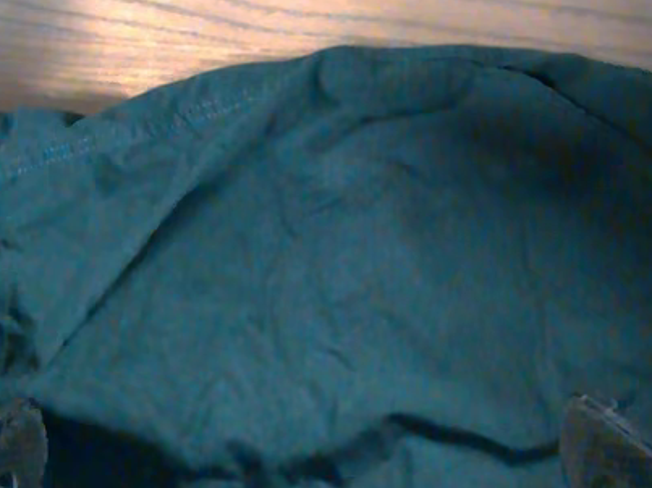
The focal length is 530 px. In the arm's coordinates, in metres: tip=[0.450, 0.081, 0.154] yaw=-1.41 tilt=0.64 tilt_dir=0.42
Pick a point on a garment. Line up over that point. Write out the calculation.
Garment: pixel (300, 270)
Spot straight below the gripper: (363, 383)
Error right in the image: about -0.030 m
Error up in the image: about 0.054 m
Image right, in the arm's axes = (cos(yaw), sin(yaw)) = (cos(-1.41), sin(-1.41)) = (0.160, -0.987)
Image up, in the arm's axes = (-sin(yaw), cos(yaw)) = (0.987, 0.160)
Move = error right * image right + error up * image up = -0.030 * (0.160, -0.987) + 0.054 * (0.987, 0.160) = (0.048, 0.038) m
Target = tip + move = (0.450, 0.081) + (0.048, 0.038) = (0.498, 0.119) m
Length of the move = sqrt(0.048^2 + 0.038^2) = 0.061 m
Already lined up (within 0.02 m)? 0.061 >= 0.02, so no
